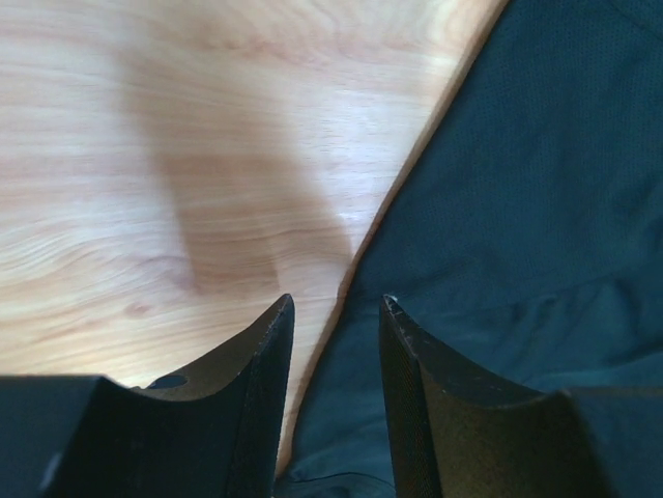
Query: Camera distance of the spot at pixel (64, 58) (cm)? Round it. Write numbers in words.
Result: ten centimetres
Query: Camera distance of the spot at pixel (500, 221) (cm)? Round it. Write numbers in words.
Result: seventeen centimetres
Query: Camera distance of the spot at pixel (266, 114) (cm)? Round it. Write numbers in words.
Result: twelve centimetres
